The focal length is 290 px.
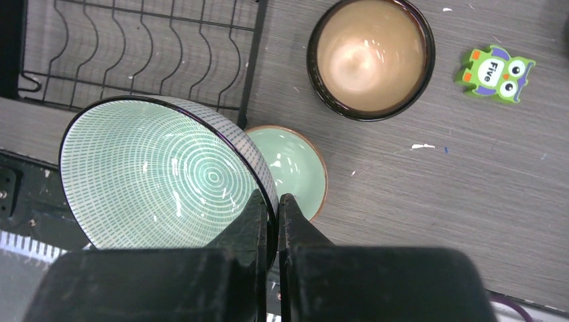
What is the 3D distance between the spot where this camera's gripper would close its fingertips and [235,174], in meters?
0.029

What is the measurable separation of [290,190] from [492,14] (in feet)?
1.007

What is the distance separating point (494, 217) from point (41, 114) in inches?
23.35

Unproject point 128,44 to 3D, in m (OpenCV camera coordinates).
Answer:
(-0.190, -0.150, 0.358)

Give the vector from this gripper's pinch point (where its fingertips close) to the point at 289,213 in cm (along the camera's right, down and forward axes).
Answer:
(0.6, 0.1, -3.8)

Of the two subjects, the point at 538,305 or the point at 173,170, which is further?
the point at 538,305

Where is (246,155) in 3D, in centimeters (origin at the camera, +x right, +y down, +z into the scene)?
(-1.3, -0.4, 11.1)

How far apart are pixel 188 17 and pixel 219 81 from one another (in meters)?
0.085

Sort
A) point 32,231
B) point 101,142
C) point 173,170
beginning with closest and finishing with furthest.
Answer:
point 101,142, point 173,170, point 32,231

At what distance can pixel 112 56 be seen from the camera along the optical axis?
36.1 centimetres

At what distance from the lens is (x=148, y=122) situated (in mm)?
151

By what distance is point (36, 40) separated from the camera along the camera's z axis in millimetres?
365

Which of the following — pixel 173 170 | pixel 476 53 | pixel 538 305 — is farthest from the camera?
pixel 538 305

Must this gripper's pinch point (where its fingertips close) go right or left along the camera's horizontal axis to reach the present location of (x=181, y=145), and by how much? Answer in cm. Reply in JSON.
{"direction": "left", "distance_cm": 5.4}

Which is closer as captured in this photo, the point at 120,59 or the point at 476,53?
the point at 476,53

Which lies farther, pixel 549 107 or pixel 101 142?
pixel 549 107

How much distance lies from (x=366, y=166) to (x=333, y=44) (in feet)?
0.486

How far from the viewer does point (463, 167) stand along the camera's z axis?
13.79 inches

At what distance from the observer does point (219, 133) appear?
10.8 cm

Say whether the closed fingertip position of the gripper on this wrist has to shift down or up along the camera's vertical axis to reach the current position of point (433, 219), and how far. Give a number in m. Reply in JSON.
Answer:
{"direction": "down", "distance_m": 0.050}

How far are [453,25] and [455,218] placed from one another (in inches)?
9.04

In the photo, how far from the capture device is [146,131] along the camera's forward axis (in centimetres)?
15.5

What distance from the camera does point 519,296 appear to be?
364mm

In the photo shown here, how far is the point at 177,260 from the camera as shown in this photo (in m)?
0.033

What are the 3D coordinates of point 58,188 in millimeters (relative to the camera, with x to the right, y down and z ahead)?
(-300, 31, 386)

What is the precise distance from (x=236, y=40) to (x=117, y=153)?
0.244m

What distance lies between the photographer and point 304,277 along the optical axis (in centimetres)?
3.4
